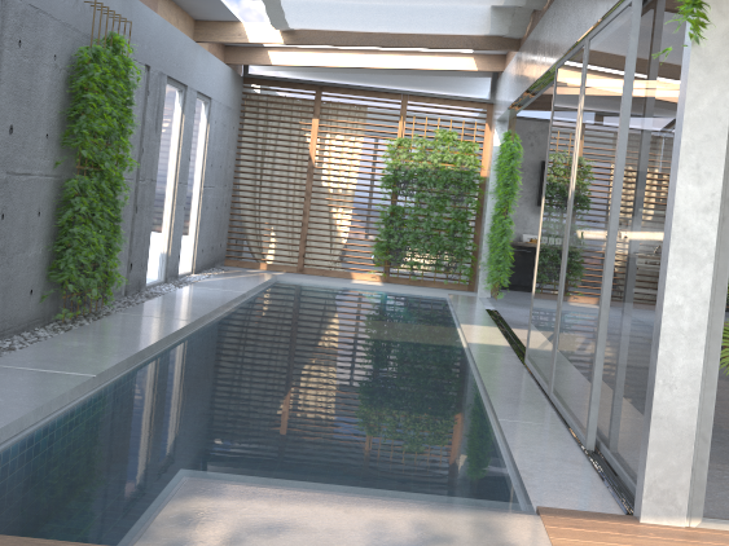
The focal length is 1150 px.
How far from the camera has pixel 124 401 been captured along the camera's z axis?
23.8ft

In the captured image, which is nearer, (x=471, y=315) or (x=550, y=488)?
(x=550, y=488)

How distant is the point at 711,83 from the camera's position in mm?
5038

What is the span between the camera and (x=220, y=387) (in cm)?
806

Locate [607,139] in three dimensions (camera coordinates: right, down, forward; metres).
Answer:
(1.52, -0.84, 7.09)

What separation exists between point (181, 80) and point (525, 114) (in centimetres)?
804

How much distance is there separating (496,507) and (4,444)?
2467 mm

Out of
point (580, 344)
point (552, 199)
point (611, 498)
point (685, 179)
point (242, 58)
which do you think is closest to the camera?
point (685, 179)

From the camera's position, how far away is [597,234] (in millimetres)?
7141

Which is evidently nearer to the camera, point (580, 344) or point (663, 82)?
point (663, 82)

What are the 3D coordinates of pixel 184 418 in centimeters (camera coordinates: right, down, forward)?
(-106, 86, 691)

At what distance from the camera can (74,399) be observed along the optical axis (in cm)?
718

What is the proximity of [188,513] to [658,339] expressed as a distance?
7.16 feet

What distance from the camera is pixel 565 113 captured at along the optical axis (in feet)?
30.6

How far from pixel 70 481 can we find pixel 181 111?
9497 millimetres

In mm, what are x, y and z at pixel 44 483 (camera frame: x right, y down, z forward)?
(-1421, 934, 5252)

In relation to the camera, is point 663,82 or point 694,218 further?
point 663,82

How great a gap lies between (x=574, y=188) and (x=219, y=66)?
9049 millimetres

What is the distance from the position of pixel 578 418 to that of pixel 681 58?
255 centimetres

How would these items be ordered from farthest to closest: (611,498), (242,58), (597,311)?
(242,58)
(597,311)
(611,498)

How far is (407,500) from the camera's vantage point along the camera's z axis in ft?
18.2

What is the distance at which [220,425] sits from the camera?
22.4ft

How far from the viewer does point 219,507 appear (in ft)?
15.8
